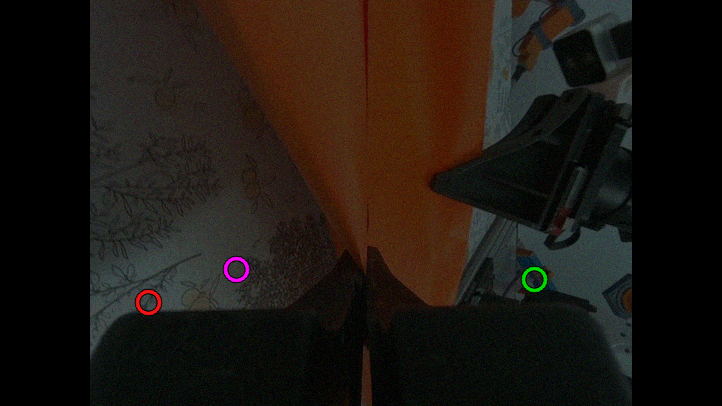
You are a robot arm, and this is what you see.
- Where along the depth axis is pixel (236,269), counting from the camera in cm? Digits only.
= 17.6
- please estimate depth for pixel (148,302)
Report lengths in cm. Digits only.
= 14.2
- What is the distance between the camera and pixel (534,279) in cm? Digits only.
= 79.0
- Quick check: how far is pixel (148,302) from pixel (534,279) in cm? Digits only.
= 82.3
